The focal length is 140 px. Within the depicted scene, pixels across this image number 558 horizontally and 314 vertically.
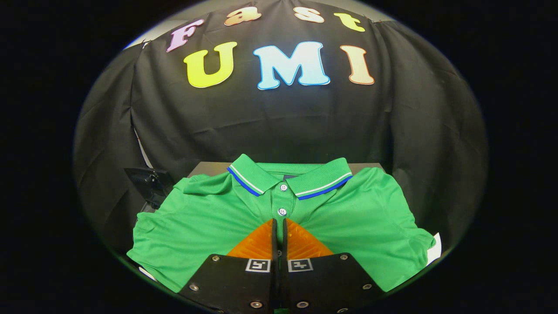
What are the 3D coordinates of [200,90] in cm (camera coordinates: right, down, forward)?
(-44.4, -45.1, 58.3)

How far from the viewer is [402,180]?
62.2 centimetres

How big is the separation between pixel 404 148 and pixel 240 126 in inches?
36.37

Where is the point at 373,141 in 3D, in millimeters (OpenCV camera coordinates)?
(545, -143, 724)

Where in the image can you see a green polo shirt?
(357,217)

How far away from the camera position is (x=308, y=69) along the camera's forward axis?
54.0cm

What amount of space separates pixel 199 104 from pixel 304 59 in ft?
2.00

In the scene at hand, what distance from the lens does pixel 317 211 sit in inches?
6.84

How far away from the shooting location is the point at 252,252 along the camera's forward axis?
3.27 inches

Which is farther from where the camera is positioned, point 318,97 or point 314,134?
point 314,134

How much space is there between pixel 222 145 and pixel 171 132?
1.179ft

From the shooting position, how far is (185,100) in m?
0.59

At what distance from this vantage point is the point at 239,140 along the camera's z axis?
76.2cm

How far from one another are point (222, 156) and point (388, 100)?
104.9 cm

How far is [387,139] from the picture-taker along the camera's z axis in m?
0.67

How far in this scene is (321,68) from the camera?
52.6 cm

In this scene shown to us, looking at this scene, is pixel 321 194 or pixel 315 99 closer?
pixel 321 194

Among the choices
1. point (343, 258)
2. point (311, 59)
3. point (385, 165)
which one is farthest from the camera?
point (385, 165)
